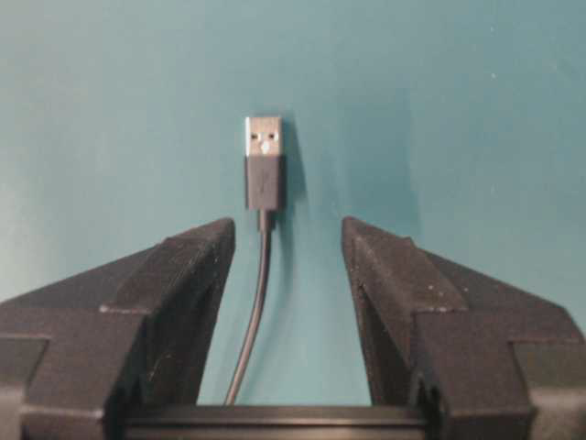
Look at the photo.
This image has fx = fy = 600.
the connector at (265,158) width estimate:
1.4 cm
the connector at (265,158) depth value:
20.4 cm
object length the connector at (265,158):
3.2 cm
